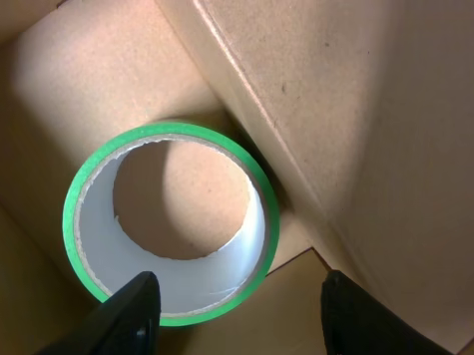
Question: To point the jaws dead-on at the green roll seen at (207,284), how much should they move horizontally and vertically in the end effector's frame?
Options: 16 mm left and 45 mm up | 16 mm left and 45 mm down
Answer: 16 mm left and 45 mm down

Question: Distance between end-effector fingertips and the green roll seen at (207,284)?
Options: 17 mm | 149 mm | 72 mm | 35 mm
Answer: 72 mm

